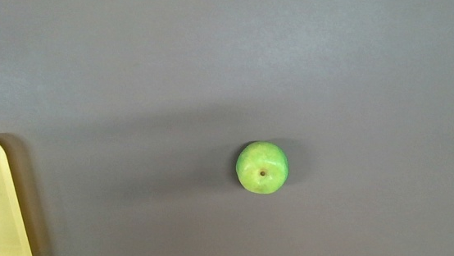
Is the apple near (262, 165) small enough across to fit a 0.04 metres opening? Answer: No.
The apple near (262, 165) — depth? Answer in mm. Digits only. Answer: 476
